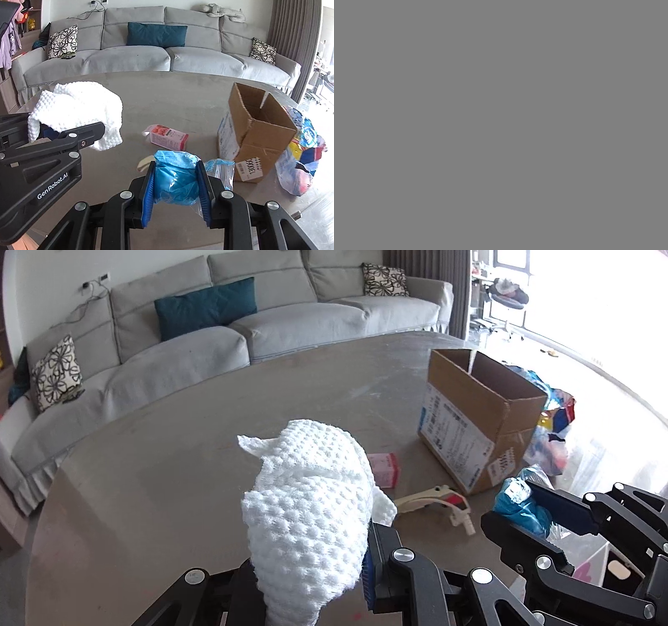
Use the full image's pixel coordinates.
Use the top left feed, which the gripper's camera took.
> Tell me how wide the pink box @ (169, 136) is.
approximately 4.0 cm
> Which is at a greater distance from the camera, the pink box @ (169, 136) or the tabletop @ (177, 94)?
the tabletop
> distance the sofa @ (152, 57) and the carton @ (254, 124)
approximately 121.0 cm
